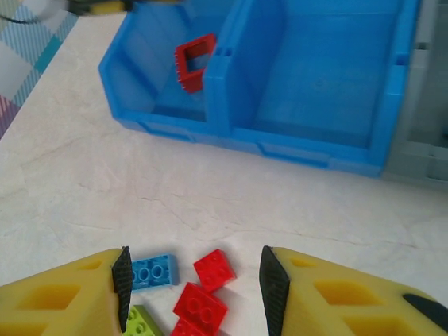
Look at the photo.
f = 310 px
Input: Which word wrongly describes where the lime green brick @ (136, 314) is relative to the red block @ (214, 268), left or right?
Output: right
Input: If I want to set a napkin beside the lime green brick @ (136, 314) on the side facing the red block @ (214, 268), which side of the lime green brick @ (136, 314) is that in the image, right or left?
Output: right
